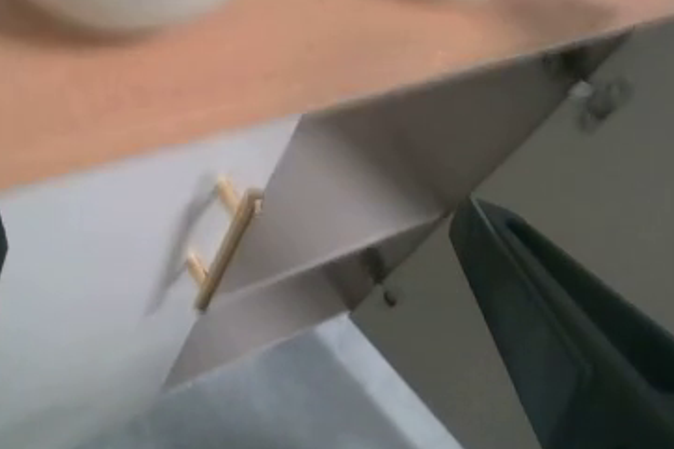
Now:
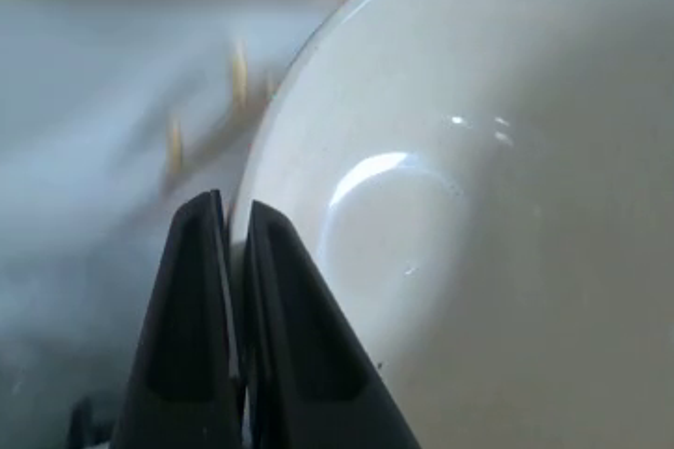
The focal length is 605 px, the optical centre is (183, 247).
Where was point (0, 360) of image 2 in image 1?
out of view
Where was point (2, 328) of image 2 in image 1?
out of view
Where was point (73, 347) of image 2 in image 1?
out of view
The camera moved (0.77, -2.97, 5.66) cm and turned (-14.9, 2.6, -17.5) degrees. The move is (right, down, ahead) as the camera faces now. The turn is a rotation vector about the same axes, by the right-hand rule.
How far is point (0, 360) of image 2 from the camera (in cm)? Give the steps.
In image 1: out of view, so can't triangulate
Depth ≈ 84.5 cm
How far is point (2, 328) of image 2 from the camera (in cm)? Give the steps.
In image 1: out of view, so can't triangulate
Depth ≈ 85.3 cm
